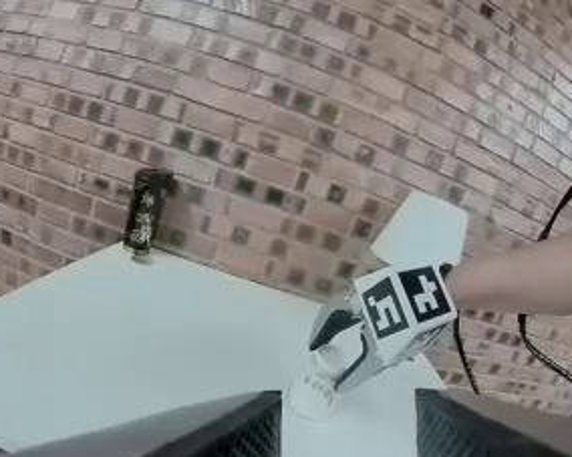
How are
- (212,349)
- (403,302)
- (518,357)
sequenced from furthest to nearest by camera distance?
(518,357) > (212,349) > (403,302)

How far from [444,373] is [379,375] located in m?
0.507

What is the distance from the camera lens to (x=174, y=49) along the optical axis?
2.443 ft

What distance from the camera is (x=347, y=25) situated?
717 mm

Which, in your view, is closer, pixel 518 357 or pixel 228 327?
pixel 228 327

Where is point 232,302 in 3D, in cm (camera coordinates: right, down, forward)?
(-12.1, 16.4, 67.0)

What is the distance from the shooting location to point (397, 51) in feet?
2.369

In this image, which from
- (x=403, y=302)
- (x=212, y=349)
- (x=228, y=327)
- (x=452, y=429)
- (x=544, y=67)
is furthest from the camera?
(x=544, y=67)

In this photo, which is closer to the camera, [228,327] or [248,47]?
[228,327]

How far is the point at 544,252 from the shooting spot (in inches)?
8.82

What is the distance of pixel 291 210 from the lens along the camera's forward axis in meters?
0.796

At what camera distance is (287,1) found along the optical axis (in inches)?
28.12

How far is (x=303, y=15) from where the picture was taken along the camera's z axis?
0.719 m

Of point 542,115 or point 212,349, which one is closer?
point 212,349

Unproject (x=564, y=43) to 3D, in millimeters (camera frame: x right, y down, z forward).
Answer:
(892, -662, 678)

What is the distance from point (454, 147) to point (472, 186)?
0.125 metres

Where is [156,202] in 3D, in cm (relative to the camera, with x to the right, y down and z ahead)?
(-30.7, -6.4, 71.6)

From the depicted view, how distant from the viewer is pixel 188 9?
72.7 cm

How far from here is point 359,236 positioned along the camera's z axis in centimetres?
80.1

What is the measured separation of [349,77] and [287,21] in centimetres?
22.1

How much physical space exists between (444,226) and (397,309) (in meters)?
0.462

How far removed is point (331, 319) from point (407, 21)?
81.0cm

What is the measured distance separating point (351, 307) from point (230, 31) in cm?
75.2
